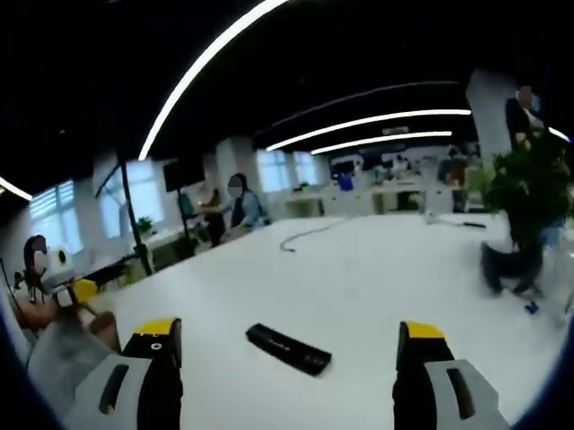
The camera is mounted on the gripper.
Which is farther away in this picture, the remote control seen at [289, 349] or the spot at pixel [222, 159]? The spot at pixel [222, 159].
How far do you reckon the remote control seen at [289, 349] is from the spot at pixel [338, 231] (mm)? Approx. 651 mm.
what's the gap in depth from the spot at pixel [338, 231] to the spot at pixel [160, 213]
(in mm) Approx. 2227 mm.
Give me the depth of the spot at pixel [360, 227]. (in mm) Approx. 822 mm.
Could you check which is nearer to the camera, the spot at pixel [415, 222] or the spot at pixel [164, 161]? The spot at pixel [415, 222].
Looking at this photo, what's the depth of the spot at pixel [241, 256] (mm)? Approx. 730 mm.
Can you measure the spot at pixel [415, 222] to the spot at pixel [160, 213] (mm)? Approx. 3836 mm.
